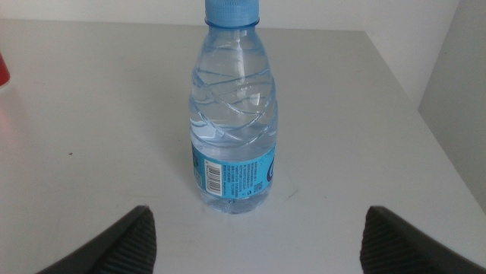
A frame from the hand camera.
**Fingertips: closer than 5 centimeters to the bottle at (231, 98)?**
no

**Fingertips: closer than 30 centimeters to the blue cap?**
yes

